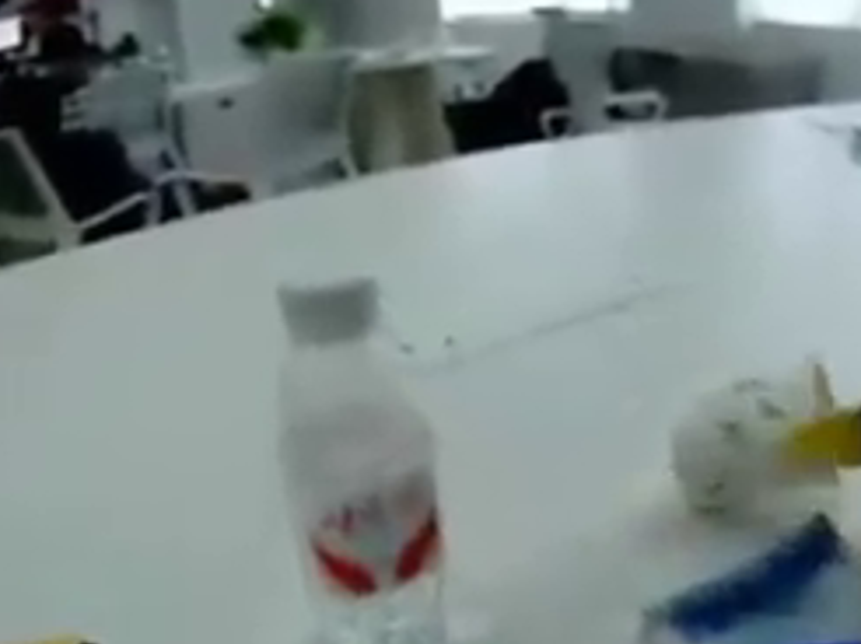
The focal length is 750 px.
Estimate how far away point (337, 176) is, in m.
2.54
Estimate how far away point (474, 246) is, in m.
0.79
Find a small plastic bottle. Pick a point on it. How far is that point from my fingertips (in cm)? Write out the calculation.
Where the fingertips would meet: at (455, 620), depth ~ 12.4 cm
Small plastic bottle: at (351, 432), depth ~ 23.6 cm
Ahead = object depth - fingertip depth = 23.6 - 12.4 = 11.2 cm
Right of the fingertips ~ -3.5 cm
Down from the fingertips ~ -1.9 cm
Straight-line distance = sqrt(ahead**2 + right**2 + down**2) = sqrt(11.2**2 + (-3.5)**2 + (-1.9)**2) = 11.9 cm
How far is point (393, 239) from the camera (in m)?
0.83
